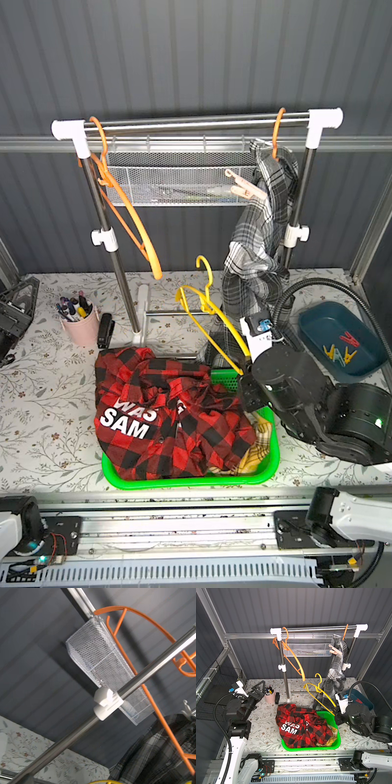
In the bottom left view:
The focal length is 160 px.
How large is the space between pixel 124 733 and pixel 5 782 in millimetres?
555

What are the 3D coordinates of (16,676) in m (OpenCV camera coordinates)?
(-0.258, -0.028, 0.547)

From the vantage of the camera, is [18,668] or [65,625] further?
[18,668]

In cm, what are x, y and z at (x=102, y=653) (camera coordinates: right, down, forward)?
(1.7, -9.7, 52.6)

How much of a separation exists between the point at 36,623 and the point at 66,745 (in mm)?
334

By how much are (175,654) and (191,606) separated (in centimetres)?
40.9

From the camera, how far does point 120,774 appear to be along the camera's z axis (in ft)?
1.767

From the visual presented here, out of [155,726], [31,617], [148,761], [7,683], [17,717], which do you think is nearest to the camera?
[31,617]

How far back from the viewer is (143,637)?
566 mm

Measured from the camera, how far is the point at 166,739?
524mm

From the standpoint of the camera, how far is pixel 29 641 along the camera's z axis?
500 millimetres

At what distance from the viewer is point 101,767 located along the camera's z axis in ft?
3.057

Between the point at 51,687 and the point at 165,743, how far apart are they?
16.98 inches

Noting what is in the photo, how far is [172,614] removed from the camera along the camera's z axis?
0.544 m

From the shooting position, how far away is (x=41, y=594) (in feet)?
1.456

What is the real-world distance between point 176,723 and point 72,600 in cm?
49.9

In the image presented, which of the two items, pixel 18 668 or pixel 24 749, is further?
pixel 24 749

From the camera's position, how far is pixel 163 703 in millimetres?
789

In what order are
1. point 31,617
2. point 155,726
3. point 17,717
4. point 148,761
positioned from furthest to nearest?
point 17,717
point 155,726
point 148,761
point 31,617

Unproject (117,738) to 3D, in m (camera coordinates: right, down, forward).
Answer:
(0.106, 0.264, 0.863)

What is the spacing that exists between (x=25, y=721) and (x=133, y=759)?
42.7 centimetres

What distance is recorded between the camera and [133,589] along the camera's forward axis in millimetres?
477

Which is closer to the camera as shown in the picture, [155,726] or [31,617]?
[31,617]
